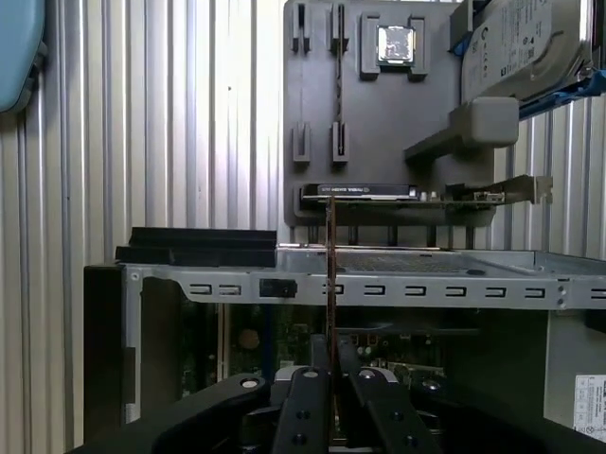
How far into the scene is the card located at (x=378, y=195), counting from the camera?
28.7 centimeters

How far is point (x=151, y=141) from where the picture was taken?
35.4 centimeters

In this photo, does point (x=197, y=96) lie less than 86 centimeters from the point the shot was taken from?
yep

Camera-to-point (x=84, y=125) range?
35.1 centimeters

Please tell me the depth of point (x=60, y=127) as seen from the camera.
35.0 centimeters

Is point (x=326, y=439) less than 4 centimeters away from where the picture was taken?
nope

What's the camera's distance to point (x=308, y=301)?
19.6 centimeters

